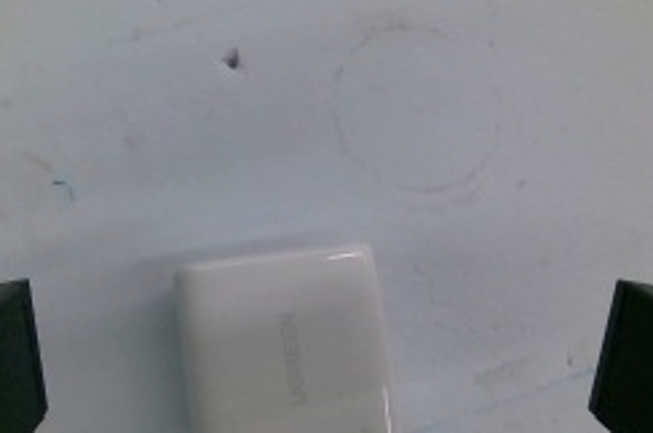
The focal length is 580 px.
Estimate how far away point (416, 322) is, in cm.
15.9
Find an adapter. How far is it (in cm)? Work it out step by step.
Pixel: (279, 311)
Edge pixels: (190, 405), (385, 375)
Apparent size = √((385 − 190)² + (405 − 375)²) = 197 px
Actual size ≈ 4.3 cm
Distance from the camera = focal length × actual size ÷ apparent size = 580 × 4.3 ÷ 197 = 12.7 cm
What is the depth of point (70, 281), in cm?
15.2
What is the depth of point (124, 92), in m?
0.159
